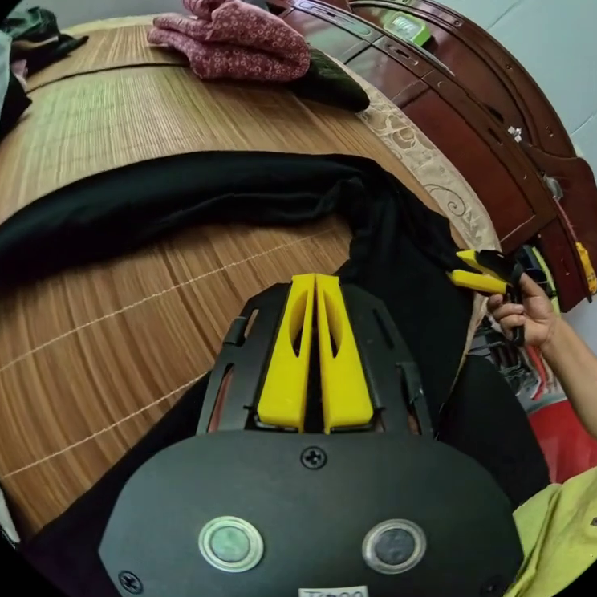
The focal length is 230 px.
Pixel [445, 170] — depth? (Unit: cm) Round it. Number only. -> 56
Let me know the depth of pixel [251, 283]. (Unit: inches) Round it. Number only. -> 8
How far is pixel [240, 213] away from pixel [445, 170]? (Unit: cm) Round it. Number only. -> 71
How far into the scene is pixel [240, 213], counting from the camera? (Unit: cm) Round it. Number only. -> 22
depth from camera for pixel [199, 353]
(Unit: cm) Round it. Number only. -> 16
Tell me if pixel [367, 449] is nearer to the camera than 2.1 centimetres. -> no
